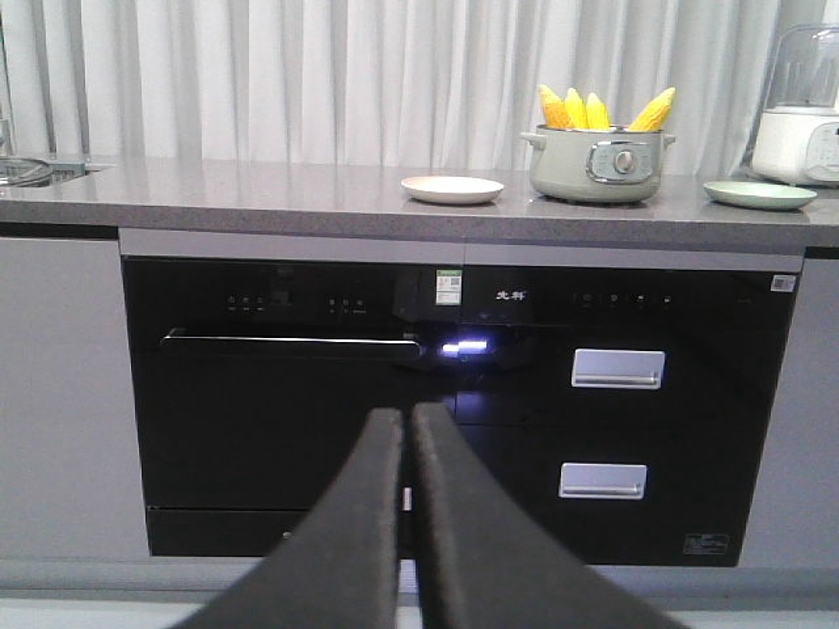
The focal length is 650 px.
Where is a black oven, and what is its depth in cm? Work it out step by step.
Pixel: (610, 389)
Endpoints: (137, 405), (766, 420)
Span in the image = √((766 - 137)² + (420 - 405)²) = 629 px
Actual span ≈ 113.9 cm
Distance = focal length × actual span / span in the image = 650 × 113.9 / 629 = 117.7 cm
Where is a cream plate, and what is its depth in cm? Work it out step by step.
Pixel: (433, 193)
Endpoints: (405, 190), (502, 190)
Span in the image = 502 - 405 = 97 px
Actual span ≈ 17.8 cm
Distance = focal length × actual span / span in the image = 650 × 17.8 / 97 = 119.3 cm
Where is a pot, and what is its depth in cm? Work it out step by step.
Pixel: (578, 164)
Endpoints: (531, 162), (660, 166)
Span in the image = √((660 - 531)² + (166 - 162)²) = 129 px
Actual span ≈ 23.7 cm
Distance = focal length × actual span / span in the image = 650 × 23.7 / 129 = 119.4 cm
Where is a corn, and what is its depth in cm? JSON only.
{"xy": [650, 118], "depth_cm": 127.6}
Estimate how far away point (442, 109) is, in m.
1.658
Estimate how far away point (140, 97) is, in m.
1.662
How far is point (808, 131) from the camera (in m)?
1.458
